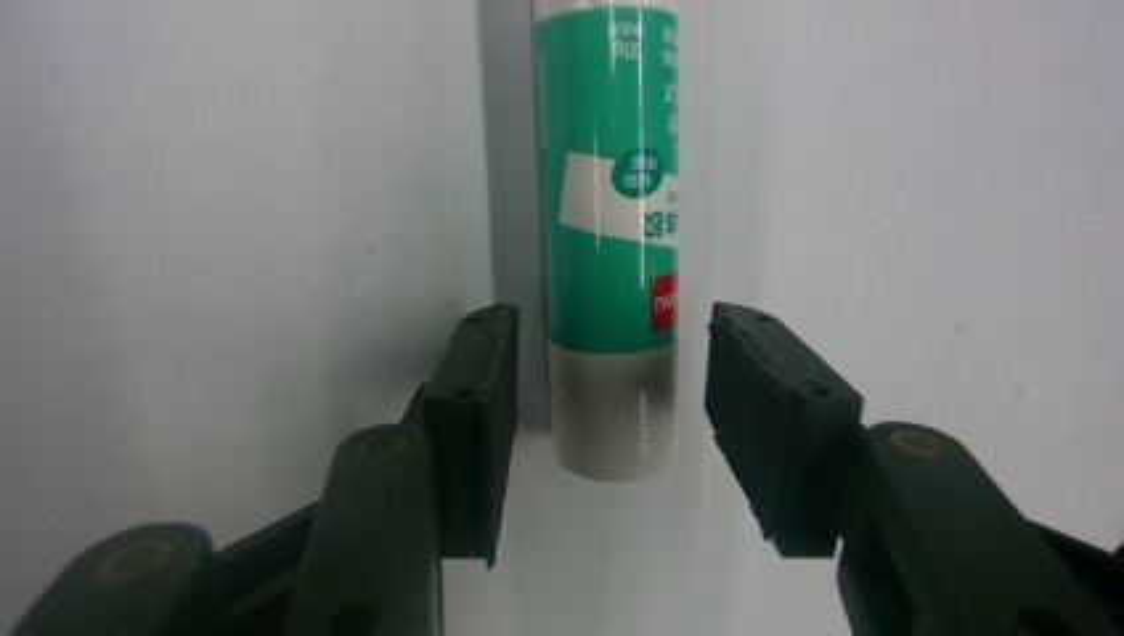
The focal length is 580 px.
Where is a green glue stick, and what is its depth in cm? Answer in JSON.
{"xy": [605, 41], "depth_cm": 8.9}
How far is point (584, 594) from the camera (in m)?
0.144
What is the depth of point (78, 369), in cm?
9.1
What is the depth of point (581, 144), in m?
0.094
